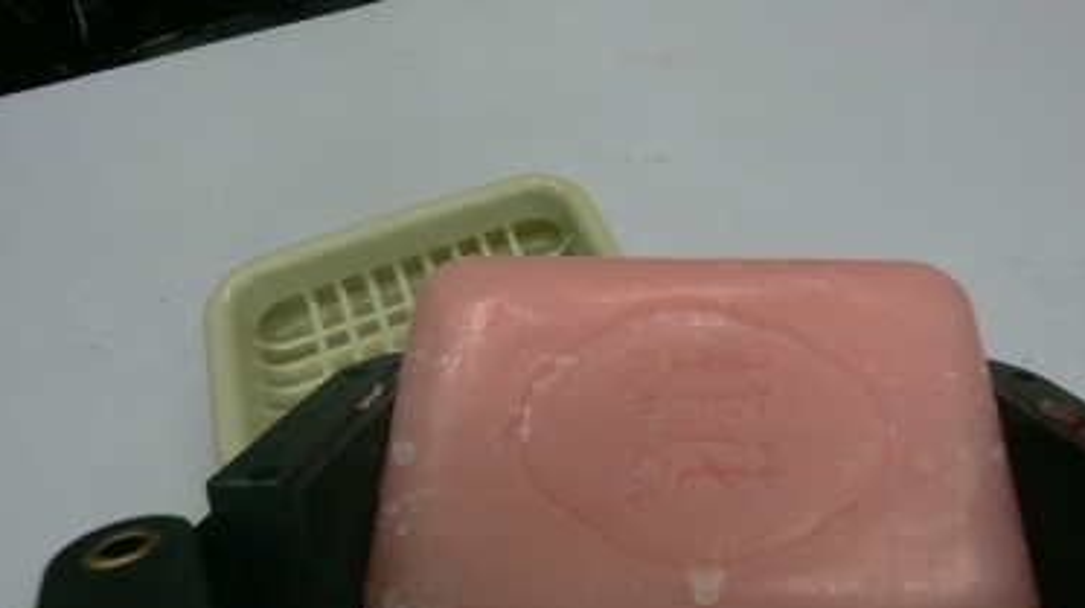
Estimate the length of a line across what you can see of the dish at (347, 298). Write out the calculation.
True size ~ 12.1 cm
Edge pixels: (211, 377), (573, 184)
Size in pixels = sqrt((573 - 211)**2 + (377 - 184)**2) = 410 px
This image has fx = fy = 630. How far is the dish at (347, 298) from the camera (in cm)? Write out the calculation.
Distance = focal length * true size / size in pixels = 630 * 12.1 / 410 = 18.6 cm
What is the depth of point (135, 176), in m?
0.262
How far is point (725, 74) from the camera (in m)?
0.294
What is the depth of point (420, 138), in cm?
27.2
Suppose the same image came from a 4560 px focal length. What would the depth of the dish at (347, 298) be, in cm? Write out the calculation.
Distance = focal length * true size / size in pixels = 4560 * 12.1 / 410 = 134.6 cm
